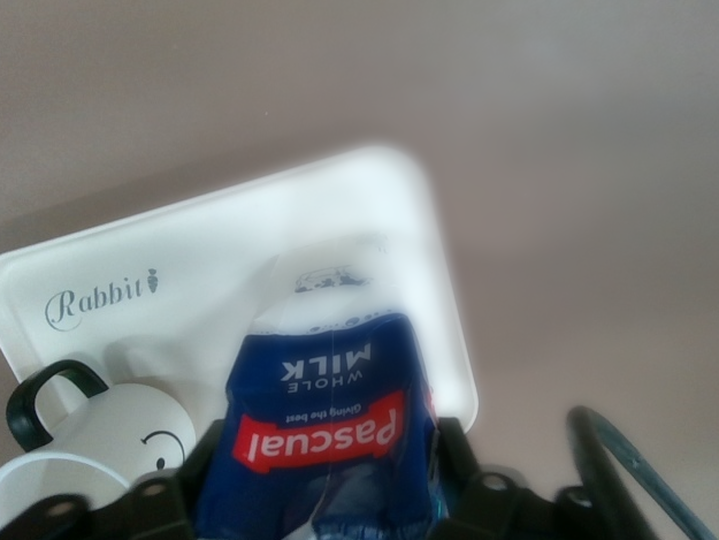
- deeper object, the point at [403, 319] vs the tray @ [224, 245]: tray @ [224, 245]
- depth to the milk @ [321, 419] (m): 0.125
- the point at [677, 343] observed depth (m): 0.319
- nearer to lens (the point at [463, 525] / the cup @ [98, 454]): point at [463, 525]
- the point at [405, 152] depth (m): 0.284
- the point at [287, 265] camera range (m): 0.244
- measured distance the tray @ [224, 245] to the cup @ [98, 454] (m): 0.138
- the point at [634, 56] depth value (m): 0.270
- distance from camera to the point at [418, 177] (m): 0.283
